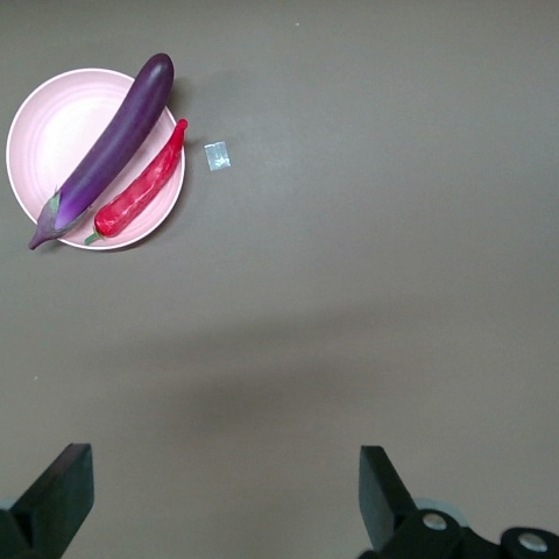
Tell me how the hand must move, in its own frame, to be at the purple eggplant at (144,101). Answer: Left: 4.1 in, then up: 8.7 in, then forward: 12.4 in
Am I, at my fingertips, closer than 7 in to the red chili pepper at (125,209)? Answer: No
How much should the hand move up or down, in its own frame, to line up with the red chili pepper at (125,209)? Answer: Up: 4.6 in
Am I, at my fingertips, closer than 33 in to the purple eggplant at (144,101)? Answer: Yes
